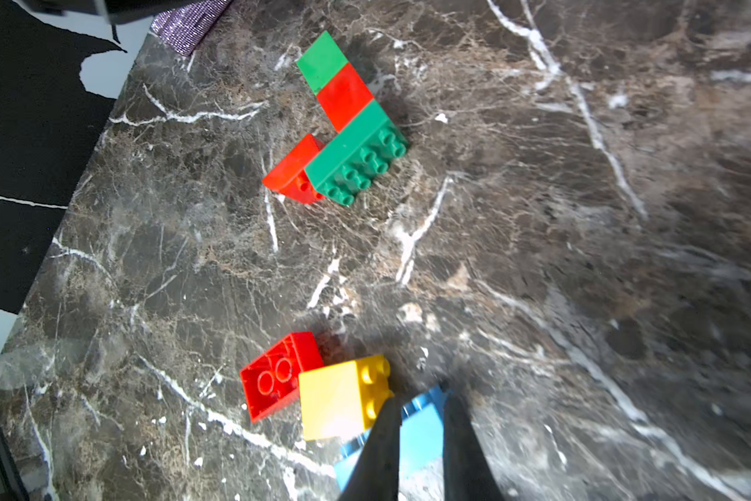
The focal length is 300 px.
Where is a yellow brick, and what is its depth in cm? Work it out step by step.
Location: (344, 391)
Opposite edges: (301, 403), (392, 392)
Size in pixels = √((392 - 301)² + (403 - 392)²) = 92 px
Actual size ≈ 5.1 cm
Depth = focal length · actual size / size in pixels = 300 · 5.1 / 92 = 16.6 cm
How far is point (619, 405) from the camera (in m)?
0.140
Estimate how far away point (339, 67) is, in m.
0.207
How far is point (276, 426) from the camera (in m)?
0.208
